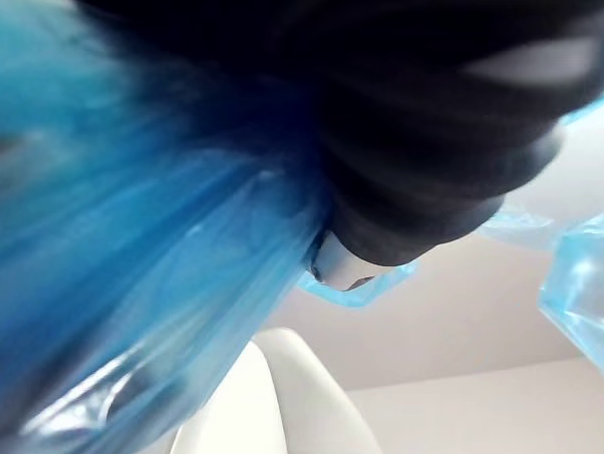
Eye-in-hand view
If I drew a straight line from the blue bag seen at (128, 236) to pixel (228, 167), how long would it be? 2.8cm
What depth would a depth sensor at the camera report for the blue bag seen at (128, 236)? 7.1cm
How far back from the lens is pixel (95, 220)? 7.0cm
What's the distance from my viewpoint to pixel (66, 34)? 9.3cm
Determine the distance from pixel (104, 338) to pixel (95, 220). 2.8cm
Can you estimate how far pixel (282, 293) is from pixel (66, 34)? 10.2cm
